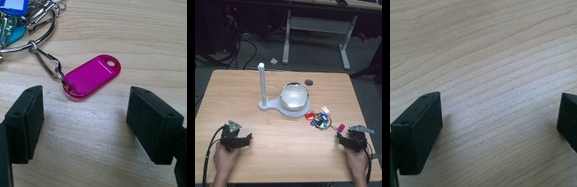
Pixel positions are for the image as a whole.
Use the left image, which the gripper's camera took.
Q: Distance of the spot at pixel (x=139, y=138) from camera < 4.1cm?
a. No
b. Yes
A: a
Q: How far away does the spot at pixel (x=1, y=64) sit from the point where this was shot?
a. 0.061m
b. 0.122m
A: b
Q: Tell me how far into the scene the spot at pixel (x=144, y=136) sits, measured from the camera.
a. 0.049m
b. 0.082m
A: b
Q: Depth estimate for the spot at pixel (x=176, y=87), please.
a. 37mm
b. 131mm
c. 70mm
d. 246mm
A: b
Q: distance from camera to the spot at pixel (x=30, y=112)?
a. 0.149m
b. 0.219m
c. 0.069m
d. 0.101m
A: c
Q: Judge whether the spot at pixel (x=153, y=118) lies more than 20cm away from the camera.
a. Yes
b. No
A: b
